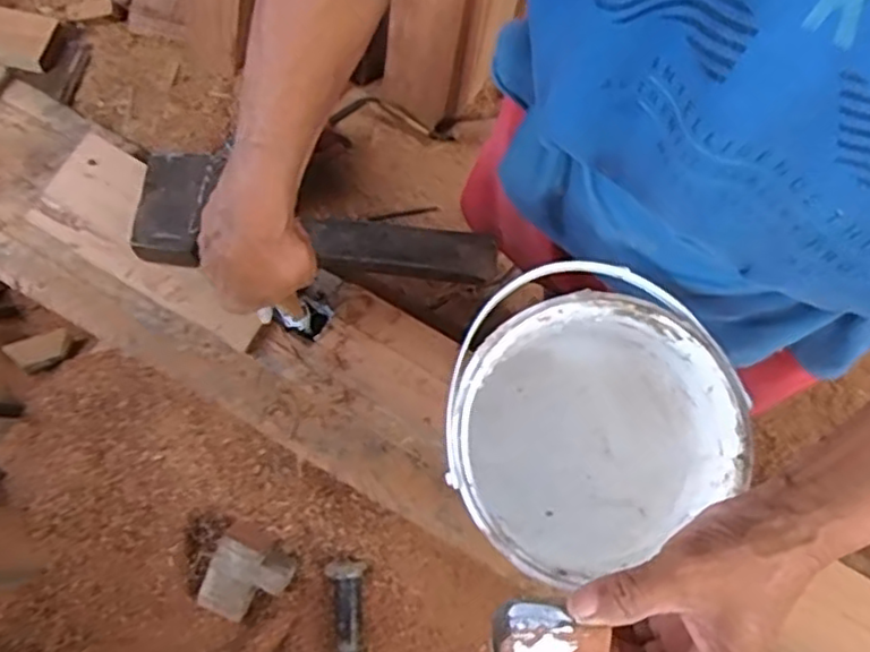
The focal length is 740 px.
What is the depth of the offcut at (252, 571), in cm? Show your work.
Endpoints: (266, 531), (225, 618)
Physical size ~ 11.6 cm
Apparent size = sqrt((266 - 225)**2 + (618 - 531)**2) = 96 px
Distance = focal length * physical size / apparent size = 740 * 11.6 / 96 = 89.4 cm
